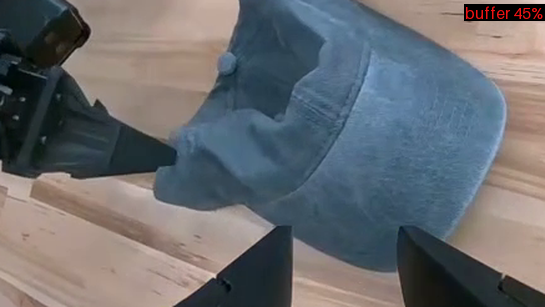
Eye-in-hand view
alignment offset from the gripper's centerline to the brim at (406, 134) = 1.4 inches to the right / 0.2 inches up
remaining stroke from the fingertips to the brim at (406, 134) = 3.8 inches
